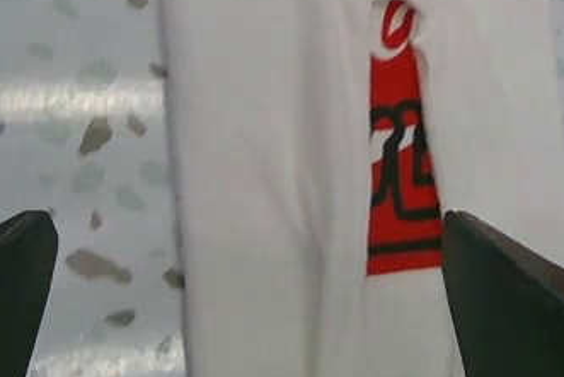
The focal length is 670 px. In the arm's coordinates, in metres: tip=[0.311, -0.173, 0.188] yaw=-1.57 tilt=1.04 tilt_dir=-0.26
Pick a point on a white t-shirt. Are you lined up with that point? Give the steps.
White t-shirt: pixel (253, 128)
Where the gripper would land if lowered vertically: (103, 218)
Error right in the image ≈ 0.073 m
Error up in the image ≈ 0.046 m
Image right, in the arm's axes = (cos(yaw), sin(yaw)) = (cos(-1.57), sin(-1.57)) = (0.001, -1.000)
Image up, in the arm's axes = (-sin(yaw), cos(yaw)) = (1.000, 0.001)
Move = error right · image right + error up · image up = 0.073 · (0.001, -1.000) + 0.046 · (1.000, 0.001) = (0.046, -0.073) m
Target = tip + move = (0.311, -0.173) + (0.046, -0.073) = (0.357, -0.246) m
Length of the move = √(0.046² + (-0.073)²) = 0.086 m
Lined up (within 0.02 m)? 0.086 ≥ 0.02, so no
